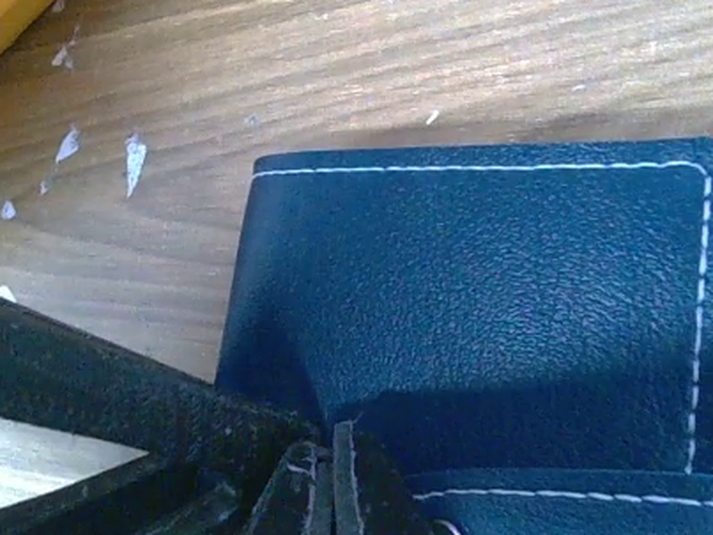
[request] Is the distance from the camera to point 73,124 smaller than the distance from the camera to point 333,144?
[reply] no
[request] What's the range from the camera to point 427,181? [mm]
[reply] about 97 millimetres
[request] Range to point 239,420? [mm]
[reply] about 90 millimetres
[request] Which is closer to where the photo was taken from, point 190,213 or point 2,411?
[reply] point 2,411
[request] Estimate how far from the lens point 386,80 is. [mm]
[reply] about 125 millimetres
